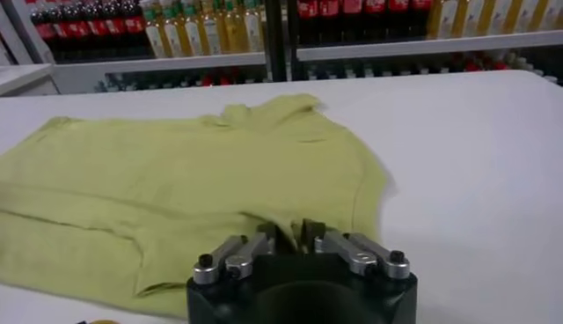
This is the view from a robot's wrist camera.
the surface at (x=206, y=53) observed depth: 105.7 cm
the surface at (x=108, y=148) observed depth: 42.3 cm
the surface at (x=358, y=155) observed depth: 35.2 cm
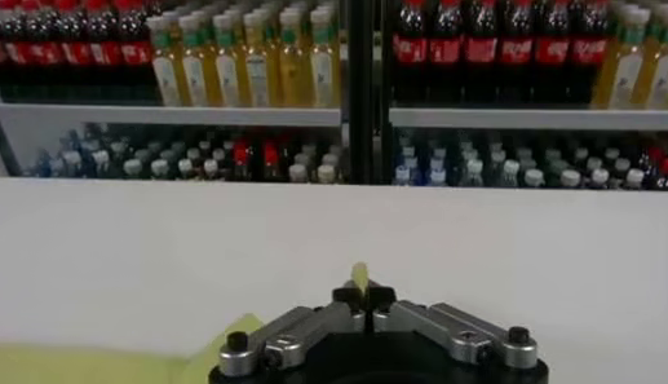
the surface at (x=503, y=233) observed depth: 38.2 cm
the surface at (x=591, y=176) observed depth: 97.5 cm
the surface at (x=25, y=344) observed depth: 30.0 cm
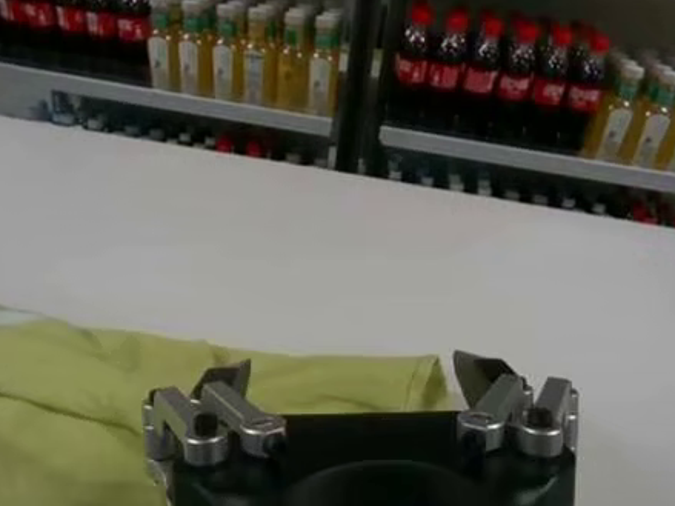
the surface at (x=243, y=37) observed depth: 110.9 cm
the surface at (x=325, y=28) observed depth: 106.2 cm
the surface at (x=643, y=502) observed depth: 28.3 cm
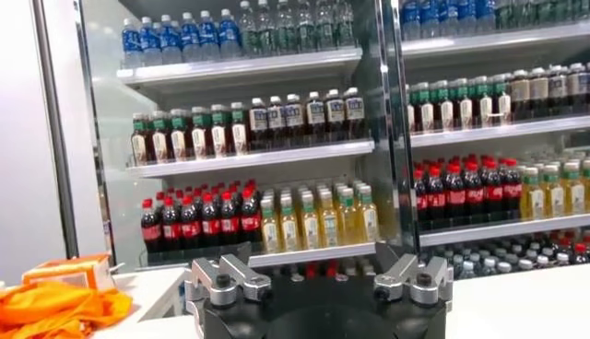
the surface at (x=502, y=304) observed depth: 49.1 cm
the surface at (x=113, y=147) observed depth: 103.6 cm
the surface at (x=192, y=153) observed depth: 110.5 cm
